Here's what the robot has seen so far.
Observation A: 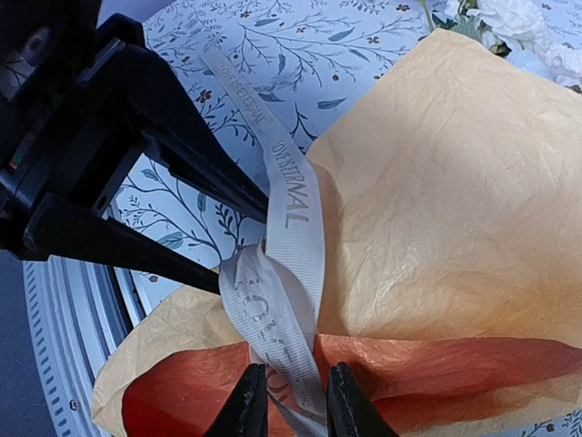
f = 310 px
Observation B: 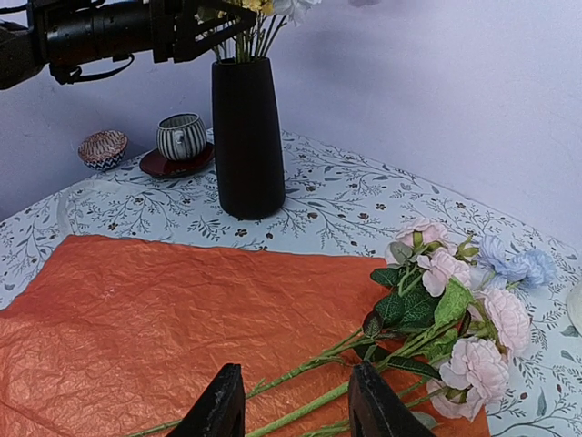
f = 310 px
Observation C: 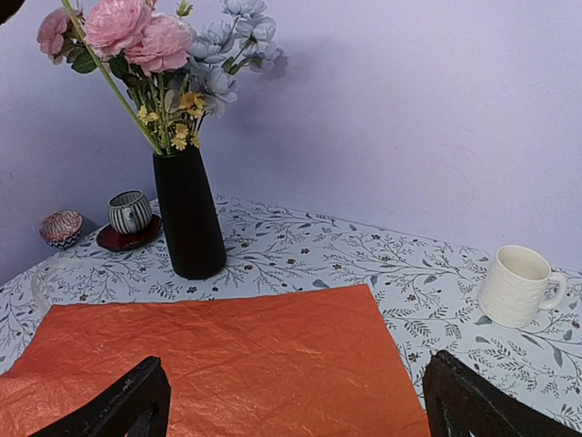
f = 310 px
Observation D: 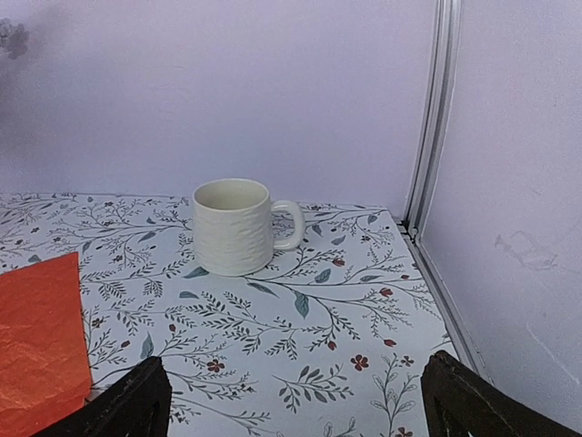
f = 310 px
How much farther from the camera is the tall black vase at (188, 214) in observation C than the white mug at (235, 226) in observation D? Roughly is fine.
0.13 m.
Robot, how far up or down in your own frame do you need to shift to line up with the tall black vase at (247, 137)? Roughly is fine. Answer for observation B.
Up: 0.02 m.
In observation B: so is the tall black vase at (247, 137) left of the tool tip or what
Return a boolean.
True
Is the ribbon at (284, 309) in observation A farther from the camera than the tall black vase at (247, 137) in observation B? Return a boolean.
False
